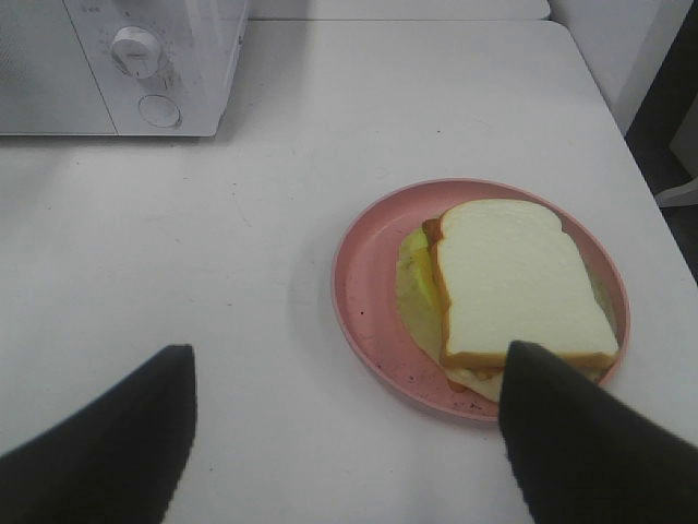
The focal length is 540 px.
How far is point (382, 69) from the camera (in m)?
0.62
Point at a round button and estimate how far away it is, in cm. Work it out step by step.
Pixel: (158, 109)
Edge pixels: (140, 111), (179, 111)
Size in the image = 179 - 140 = 39 px
Actual size ~ 3.5 cm
Depth = focal length * actual size / size in the image = 540 * 3.5 / 39 = 48.5 cm
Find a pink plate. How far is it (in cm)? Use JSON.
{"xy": [376, 333], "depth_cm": 39.3}
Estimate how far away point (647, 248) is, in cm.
45.5
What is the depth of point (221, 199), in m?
0.49
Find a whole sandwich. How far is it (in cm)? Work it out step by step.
Pixel: (493, 275)
Edge pixels: (403, 319), (592, 276)
Size in the image = sqrt((592 - 403)**2 + (319 - 276)**2) = 194 px
Actual size ~ 12.8 cm
Depth = focal length * actual size / size in the image = 540 * 12.8 / 194 = 35.6 cm
